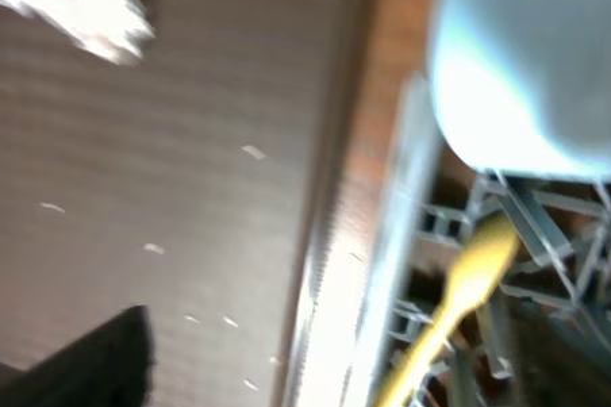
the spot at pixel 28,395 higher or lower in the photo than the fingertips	lower
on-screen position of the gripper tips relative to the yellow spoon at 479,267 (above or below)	below
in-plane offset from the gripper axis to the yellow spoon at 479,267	right: 7.9 cm, down: 5.9 cm
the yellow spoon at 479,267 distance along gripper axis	11.1 cm
